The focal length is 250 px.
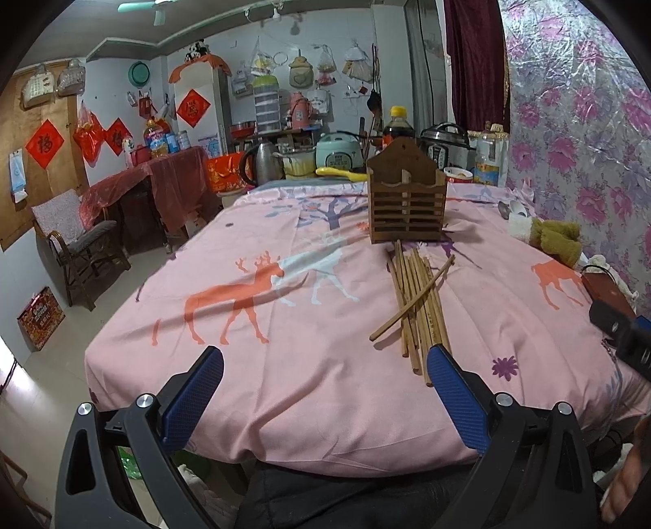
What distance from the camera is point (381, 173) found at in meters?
0.45

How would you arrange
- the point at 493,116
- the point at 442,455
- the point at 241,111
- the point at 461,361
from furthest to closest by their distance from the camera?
the point at 241,111
the point at 493,116
the point at 461,361
the point at 442,455

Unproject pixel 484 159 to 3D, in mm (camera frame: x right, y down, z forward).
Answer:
(631, -472, 776)

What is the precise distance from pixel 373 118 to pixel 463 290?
2477 millimetres

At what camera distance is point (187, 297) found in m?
0.35

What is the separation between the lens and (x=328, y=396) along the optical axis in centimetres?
21.5

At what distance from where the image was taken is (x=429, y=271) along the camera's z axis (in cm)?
36.9

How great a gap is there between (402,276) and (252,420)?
0.924 ft

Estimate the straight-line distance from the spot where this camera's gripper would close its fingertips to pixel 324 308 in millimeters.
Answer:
194

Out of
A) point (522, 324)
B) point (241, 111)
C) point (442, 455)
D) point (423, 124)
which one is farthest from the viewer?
point (241, 111)

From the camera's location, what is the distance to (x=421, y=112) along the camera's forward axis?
1941mm

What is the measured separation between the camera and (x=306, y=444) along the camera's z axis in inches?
7.07

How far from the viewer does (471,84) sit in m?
0.79

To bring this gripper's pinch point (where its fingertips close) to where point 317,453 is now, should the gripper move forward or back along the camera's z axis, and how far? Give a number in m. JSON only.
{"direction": "forward", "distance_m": 0.045}

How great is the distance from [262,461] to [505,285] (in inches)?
15.76

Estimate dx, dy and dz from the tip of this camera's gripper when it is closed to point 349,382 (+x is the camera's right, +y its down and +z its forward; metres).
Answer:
(0.022, 0.067, 0.097)

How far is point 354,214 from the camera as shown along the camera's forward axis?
59.2 centimetres

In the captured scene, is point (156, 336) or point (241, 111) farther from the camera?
point (241, 111)

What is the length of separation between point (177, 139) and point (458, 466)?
7.808 ft

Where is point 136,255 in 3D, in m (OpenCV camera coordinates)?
(-1.756, -0.202, 1.811)

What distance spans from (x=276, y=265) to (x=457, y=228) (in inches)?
15.37

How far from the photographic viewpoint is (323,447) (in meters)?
0.18

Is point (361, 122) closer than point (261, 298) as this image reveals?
No

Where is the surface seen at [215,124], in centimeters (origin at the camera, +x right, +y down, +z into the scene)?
(-112.2, -153.6, 200.0)

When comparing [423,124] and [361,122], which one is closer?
[423,124]

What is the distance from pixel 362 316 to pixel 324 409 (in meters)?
0.13

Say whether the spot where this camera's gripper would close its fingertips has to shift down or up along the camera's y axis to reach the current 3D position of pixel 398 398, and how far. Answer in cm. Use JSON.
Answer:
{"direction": "down", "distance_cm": 7.8}
